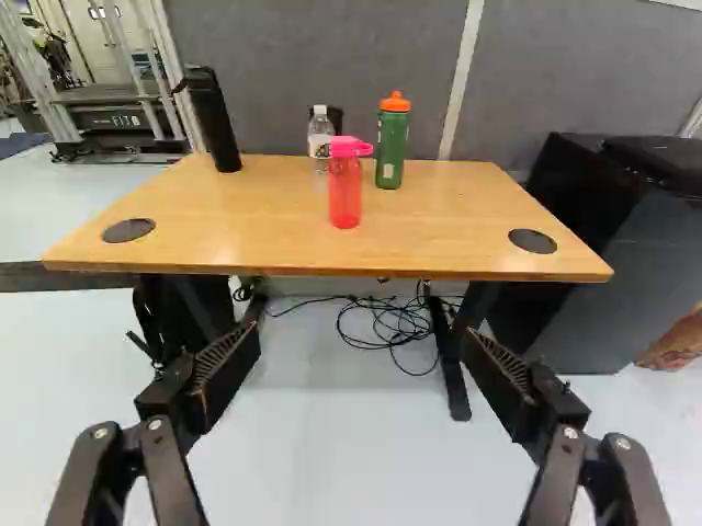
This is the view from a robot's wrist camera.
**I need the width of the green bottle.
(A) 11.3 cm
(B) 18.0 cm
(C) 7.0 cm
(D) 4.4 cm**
C

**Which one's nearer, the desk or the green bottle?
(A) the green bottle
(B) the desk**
B

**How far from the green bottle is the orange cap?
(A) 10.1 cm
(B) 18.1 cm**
A

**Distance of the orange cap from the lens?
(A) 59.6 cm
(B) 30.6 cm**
A

